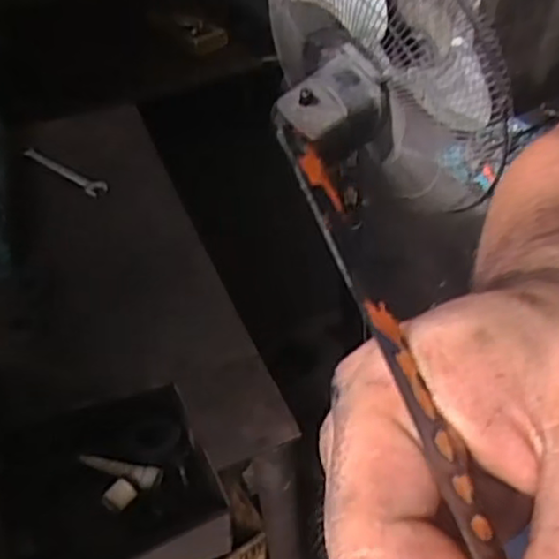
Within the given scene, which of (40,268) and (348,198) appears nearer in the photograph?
(40,268)

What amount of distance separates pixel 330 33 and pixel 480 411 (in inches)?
38.66

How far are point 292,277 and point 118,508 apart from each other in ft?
5.362

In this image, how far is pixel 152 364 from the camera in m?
0.742

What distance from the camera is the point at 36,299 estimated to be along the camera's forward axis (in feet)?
2.653

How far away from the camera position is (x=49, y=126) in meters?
1.051

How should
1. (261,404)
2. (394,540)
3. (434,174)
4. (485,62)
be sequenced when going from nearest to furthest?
(394,540), (261,404), (485,62), (434,174)

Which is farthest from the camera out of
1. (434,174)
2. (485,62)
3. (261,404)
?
(434,174)

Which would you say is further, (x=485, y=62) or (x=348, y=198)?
(x=348, y=198)

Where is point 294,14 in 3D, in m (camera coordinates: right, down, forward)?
(0.029, -0.411, 1.155)

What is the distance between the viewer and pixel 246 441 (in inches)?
25.80

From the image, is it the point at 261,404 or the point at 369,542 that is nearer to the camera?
the point at 369,542

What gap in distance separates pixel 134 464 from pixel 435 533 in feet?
1.014

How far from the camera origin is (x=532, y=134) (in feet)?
7.613

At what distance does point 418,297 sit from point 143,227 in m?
1.149

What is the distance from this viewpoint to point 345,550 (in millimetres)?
127

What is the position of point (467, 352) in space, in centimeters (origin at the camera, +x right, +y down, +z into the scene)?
(4.1, 1.6, 15.0)

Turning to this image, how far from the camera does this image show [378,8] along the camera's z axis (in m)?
0.940

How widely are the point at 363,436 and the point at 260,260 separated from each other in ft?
6.071

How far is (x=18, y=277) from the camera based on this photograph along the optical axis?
825 millimetres

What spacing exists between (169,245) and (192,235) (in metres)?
0.031

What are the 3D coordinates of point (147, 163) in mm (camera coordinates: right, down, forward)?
(-169, -148, 975)

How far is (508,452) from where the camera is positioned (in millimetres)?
147
